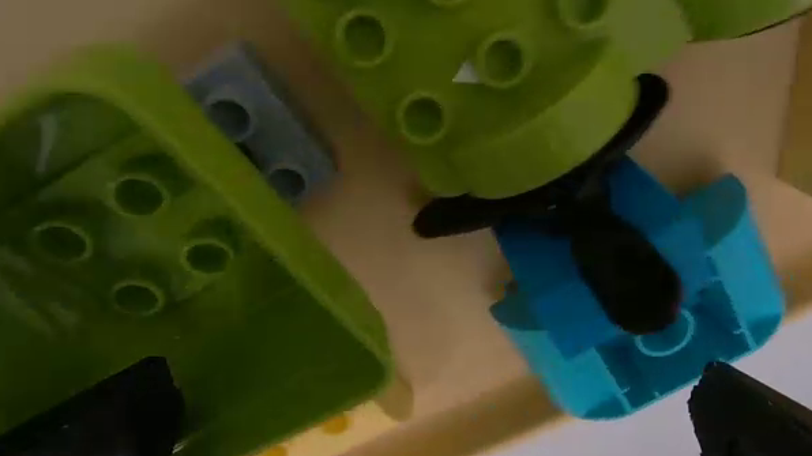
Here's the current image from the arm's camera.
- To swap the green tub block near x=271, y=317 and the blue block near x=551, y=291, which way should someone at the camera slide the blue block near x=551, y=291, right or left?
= left
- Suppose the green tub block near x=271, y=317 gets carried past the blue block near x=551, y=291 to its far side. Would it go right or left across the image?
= right
